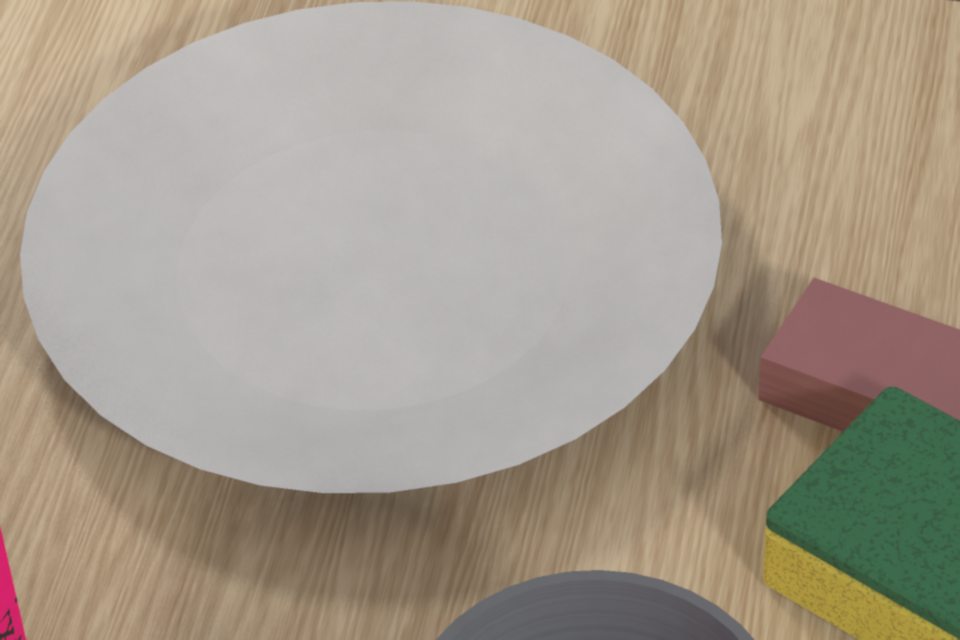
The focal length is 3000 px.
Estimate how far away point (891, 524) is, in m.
0.78
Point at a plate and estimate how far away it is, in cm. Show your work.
Position in the image: (371, 247)
Edge pixels: (20, 255), (721, 239)
Apparent size = sqrt((721 - 20)**2 + (255 - 239)**2) = 701 px
True size ~ 20.5 cm
Depth = focal length * true size / apparent size = 3000 * 20.5 / 701 = 87.7 cm
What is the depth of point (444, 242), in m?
0.90
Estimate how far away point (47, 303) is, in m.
0.87
